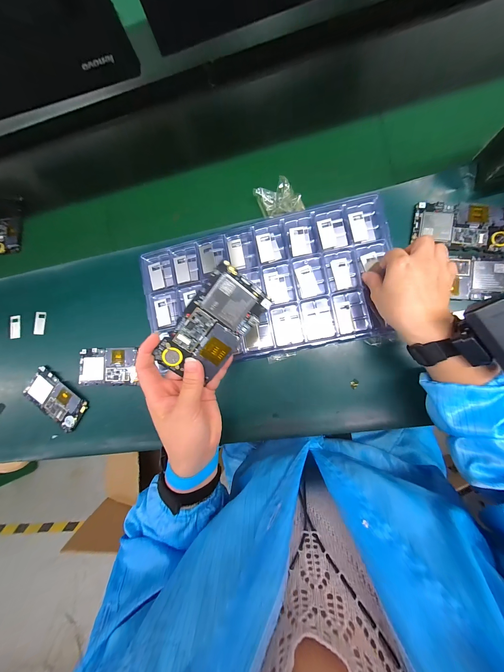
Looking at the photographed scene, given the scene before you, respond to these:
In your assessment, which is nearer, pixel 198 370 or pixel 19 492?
pixel 198 370

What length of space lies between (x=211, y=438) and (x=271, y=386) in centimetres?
14.5

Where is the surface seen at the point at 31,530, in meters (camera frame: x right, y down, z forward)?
(-1.160, 1.023, 1.210)

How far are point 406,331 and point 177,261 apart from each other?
1.120 feet

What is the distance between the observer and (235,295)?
0.755 ft

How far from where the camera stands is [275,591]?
0.163 m

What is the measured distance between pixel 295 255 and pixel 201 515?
1.194 ft

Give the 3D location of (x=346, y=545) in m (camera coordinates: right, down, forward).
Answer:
(0.075, 0.167, 0.183)

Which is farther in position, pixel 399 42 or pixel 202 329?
pixel 399 42

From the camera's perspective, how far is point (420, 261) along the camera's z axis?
259 millimetres

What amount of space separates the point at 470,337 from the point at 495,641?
196 millimetres

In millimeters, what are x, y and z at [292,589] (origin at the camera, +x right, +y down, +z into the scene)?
(30, 190, 172)

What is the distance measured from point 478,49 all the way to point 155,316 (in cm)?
82.2

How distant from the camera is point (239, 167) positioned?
0.578 metres

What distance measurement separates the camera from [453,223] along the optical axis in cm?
33.5

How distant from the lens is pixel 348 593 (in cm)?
16.1

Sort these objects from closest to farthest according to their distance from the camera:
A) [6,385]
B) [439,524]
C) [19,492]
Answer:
[439,524], [6,385], [19,492]

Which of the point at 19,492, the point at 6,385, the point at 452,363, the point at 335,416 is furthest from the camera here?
the point at 19,492

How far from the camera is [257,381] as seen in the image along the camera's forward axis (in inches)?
14.31

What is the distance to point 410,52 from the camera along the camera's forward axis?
51.1cm

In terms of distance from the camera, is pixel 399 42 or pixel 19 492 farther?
pixel 19 492

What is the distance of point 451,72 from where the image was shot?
1.657 feet

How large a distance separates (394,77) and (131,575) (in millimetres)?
1047
